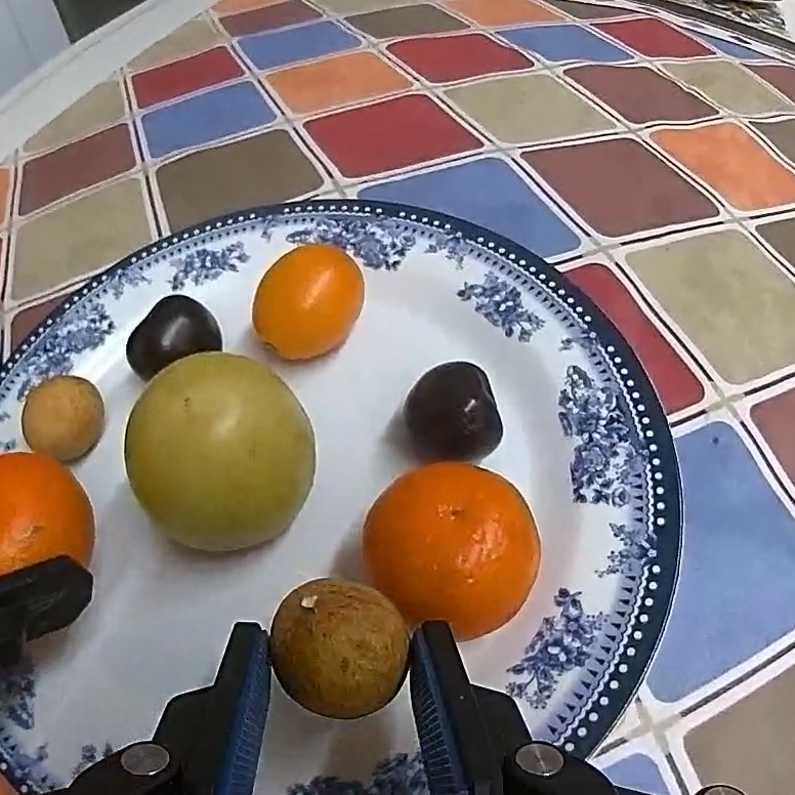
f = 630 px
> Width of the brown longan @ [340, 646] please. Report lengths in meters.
0.026 meters
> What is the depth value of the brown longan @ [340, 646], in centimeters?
11.1 centimeters
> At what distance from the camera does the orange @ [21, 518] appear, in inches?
5.3 inches
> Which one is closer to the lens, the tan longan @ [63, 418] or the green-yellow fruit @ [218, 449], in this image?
the green-yellow fruit
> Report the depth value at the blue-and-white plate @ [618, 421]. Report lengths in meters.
0.159 meters
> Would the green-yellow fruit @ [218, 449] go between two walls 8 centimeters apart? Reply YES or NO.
YES
